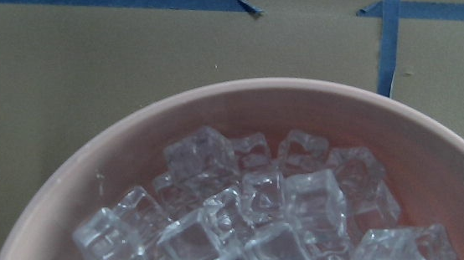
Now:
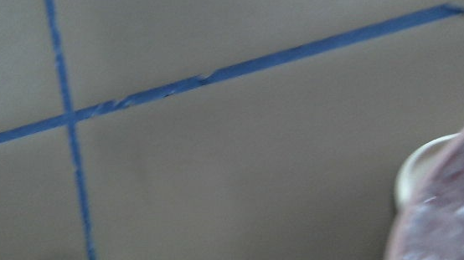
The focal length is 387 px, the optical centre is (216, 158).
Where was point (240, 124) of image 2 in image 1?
out of view
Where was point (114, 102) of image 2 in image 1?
out of view
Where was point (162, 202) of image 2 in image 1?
out of view
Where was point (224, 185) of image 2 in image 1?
out of view
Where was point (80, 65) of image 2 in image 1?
out of view
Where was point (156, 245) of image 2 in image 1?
out of view
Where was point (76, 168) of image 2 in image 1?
out of view
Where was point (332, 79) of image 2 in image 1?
[98, 40]
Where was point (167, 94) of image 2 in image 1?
out of view
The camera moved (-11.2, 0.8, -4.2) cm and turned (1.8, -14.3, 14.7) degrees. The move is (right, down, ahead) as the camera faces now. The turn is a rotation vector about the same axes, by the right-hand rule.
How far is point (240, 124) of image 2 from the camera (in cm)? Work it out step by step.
In image 1: out of view, so can't triangulate
Depth by eye ≈ 30.7 cm
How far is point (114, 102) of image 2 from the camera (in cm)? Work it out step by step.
In image 1: out of view, so can't triangulate
Depth by eye ≈ 33.7 cm
